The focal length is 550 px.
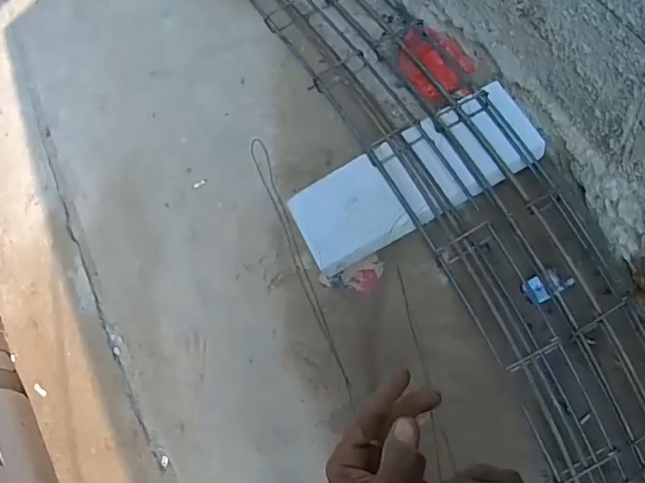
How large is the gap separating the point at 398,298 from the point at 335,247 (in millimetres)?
191

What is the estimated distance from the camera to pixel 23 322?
59.80 inches

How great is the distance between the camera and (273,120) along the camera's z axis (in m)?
1.459

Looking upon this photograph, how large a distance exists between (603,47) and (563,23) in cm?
9.9

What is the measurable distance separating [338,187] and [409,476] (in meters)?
1.033

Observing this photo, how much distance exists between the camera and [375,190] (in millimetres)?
1286

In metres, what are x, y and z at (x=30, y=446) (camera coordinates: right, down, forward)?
(-0.831, 0.567, 1.332)

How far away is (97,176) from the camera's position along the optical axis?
5.348 ft

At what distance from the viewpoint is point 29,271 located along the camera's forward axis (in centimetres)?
158.5

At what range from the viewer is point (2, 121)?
1.833 m

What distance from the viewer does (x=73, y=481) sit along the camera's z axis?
131.9 cm

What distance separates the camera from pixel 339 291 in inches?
50.64

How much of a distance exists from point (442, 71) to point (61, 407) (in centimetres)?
139.6

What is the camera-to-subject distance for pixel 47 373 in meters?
1.444

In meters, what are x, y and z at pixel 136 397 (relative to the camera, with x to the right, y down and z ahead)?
(-0.496, 0.412, 1.375)

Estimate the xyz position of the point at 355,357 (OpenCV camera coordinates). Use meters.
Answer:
(0.077, 0.262, 1.241)
